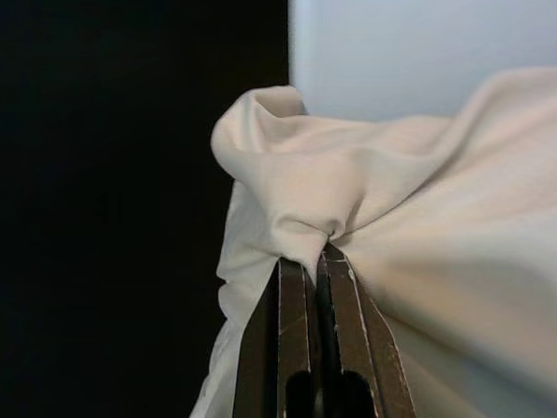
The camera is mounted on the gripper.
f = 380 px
- camera depth of the spot at [481, 197]: 107 millimeters
- the spot at [388, 397] depth from viewpoint: 63 millimeters
- true distance the spot at [485, 383] to the spot at [388, 397]: 39 millimeters
- depth of the spot at [480, 106]: 117 millimeters
